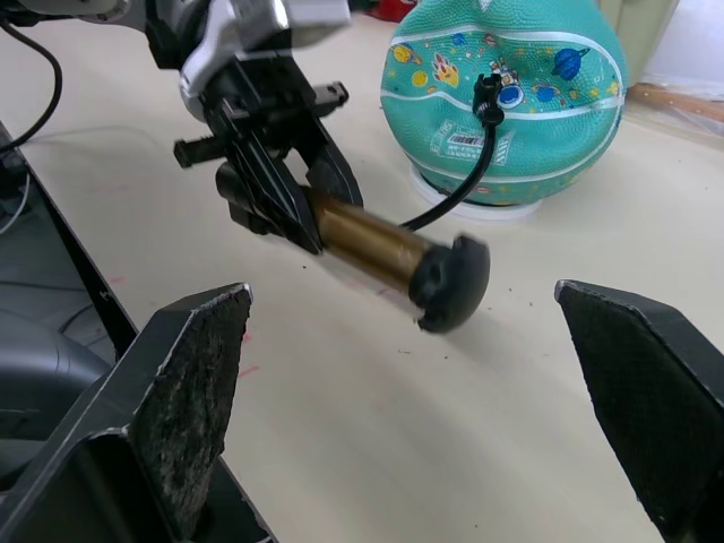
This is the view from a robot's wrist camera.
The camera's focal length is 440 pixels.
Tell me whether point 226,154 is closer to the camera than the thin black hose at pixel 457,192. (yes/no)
yes
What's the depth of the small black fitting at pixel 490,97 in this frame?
29.7 centimeters
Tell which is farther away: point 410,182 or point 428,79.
point 410,182
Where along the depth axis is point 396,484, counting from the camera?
20.1 centimeters
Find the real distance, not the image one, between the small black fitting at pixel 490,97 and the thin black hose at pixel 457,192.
7.2 centimeters
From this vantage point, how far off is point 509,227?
34.6 centimeters
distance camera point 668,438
6.6 centimeters
